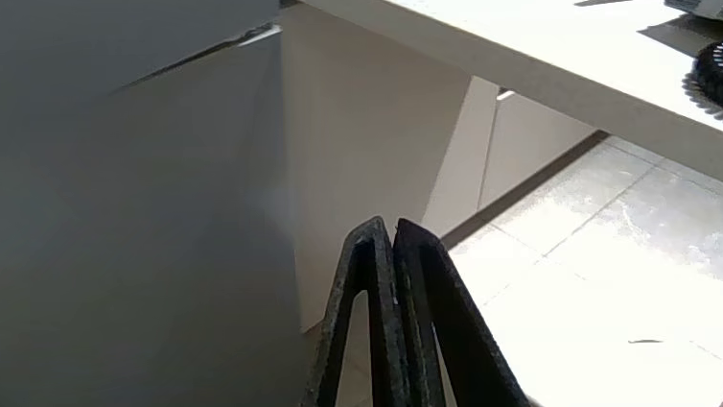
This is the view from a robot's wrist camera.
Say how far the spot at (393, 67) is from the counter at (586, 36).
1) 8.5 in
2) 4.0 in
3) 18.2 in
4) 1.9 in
3)
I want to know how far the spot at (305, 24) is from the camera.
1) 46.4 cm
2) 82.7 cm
2)
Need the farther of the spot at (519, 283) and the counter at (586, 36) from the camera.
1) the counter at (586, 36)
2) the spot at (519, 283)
2)
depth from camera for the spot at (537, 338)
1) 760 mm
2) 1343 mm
2)
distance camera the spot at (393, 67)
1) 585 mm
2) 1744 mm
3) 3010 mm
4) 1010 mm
4)
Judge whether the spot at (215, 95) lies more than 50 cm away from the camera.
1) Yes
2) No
1)
